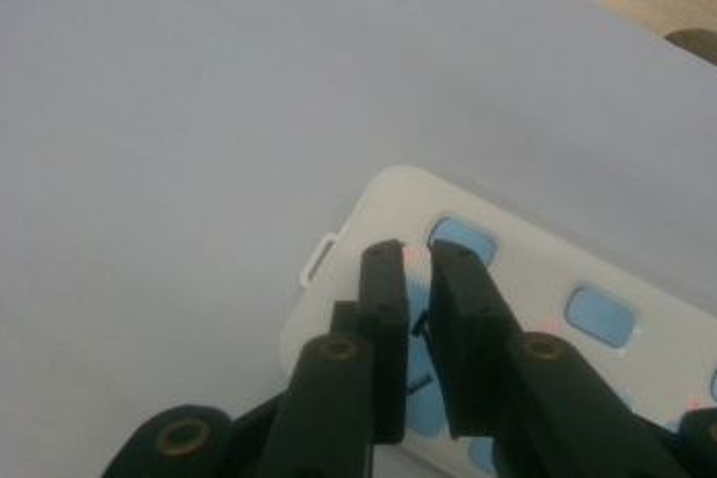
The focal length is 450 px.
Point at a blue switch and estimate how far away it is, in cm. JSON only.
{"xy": [600, 316], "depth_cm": 12.2}
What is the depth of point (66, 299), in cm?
15.2
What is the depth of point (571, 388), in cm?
6.1
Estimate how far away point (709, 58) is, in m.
0.203
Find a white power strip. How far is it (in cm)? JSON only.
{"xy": [678, 361], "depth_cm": 11.9}
